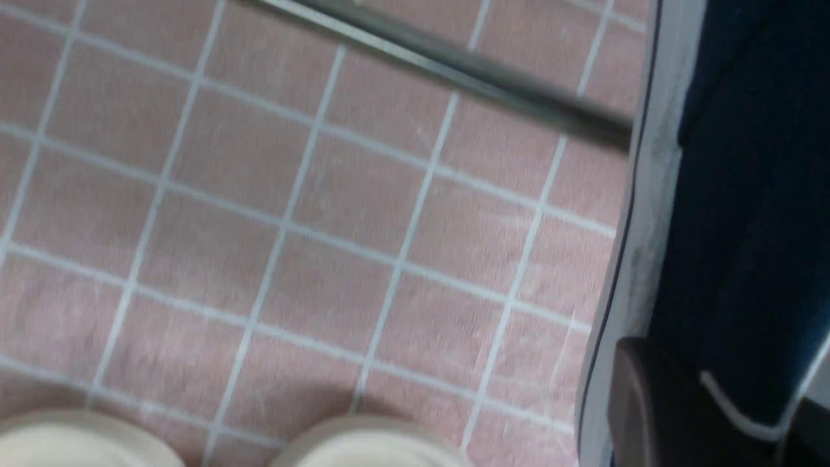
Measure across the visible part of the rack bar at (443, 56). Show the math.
Real span: about 1.6 cm
Edge pixels: (434, 78), (450, 40)
Span in pixels = sqrt((450 - 434)^2 + (78 - 40)^2) = 41 px
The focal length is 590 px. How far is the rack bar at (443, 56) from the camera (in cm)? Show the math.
Depth = focal length * real span / span in pixels = 590 * 1.6 / 41 = 23.0 cm
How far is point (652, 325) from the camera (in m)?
0.107
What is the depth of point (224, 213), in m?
0.234
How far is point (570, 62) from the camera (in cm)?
24.4
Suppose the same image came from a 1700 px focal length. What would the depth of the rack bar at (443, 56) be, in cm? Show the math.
Depth = focal length * real span / span in pixels = 1700 * 1.6 / 41 = 66.3 cm
